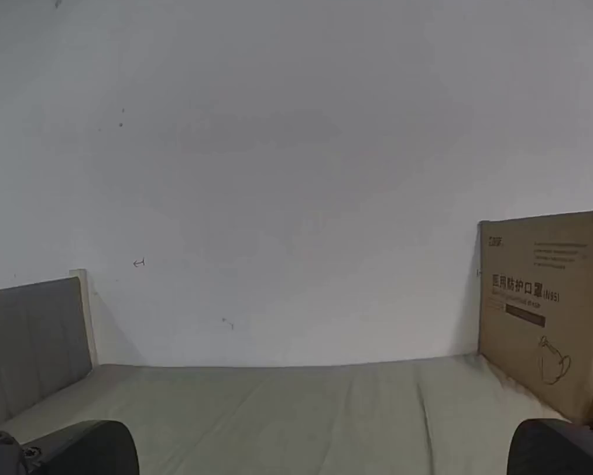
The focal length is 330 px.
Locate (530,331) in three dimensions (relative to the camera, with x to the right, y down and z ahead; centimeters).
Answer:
(66.6, 25.6, 76.4)

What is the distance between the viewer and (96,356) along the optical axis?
1.15m

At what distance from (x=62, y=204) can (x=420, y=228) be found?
4.679 feet

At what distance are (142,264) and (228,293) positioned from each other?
0.35 meters

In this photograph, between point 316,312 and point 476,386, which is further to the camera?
point 316,312

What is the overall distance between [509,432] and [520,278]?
47.4 cm

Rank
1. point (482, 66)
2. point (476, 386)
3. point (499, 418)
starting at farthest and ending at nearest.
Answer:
point (482, 66)
point (476, 386)
point (499, 418)

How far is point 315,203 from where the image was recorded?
3.712 ft

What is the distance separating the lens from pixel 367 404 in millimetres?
781

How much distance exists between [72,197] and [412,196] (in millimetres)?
1337

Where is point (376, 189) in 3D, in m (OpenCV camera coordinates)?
(0.274, -0.168, 1.117)

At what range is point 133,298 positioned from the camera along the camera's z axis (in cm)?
116.4

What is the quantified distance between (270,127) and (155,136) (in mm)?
443

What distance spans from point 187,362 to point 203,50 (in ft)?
3.95

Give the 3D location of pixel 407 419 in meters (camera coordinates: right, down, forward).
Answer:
(0.260, 0.428, 0.676)

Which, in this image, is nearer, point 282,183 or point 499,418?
point 499,418

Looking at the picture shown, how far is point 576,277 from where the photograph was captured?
58.6 cm

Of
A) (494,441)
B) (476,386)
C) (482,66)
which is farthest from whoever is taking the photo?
(482,66)

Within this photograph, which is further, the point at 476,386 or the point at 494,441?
the point at 476,386

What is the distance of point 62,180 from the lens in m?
1.20

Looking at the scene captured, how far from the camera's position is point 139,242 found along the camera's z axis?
1.17 meters

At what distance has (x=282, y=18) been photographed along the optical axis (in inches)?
45.53

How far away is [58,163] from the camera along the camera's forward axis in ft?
3.93
